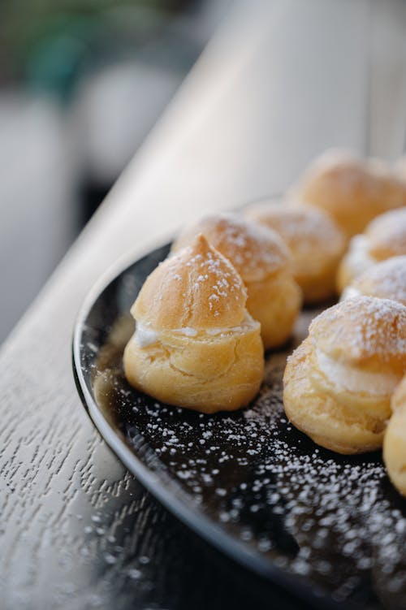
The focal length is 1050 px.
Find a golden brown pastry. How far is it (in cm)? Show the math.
Pixel: (196, 335)
Edge pixels: (184, 248), (204, 411)
Size in the image = √((204 − 184)² + (411 − 248)²) = 164 px
Physical size ≈ 5.4 cm
Depth = focal length × physical size / size in the image = 1050 × 5.4 / 164 = 34.6 cm
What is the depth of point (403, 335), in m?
0.322
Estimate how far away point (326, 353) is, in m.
0.324
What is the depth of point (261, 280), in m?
0.386
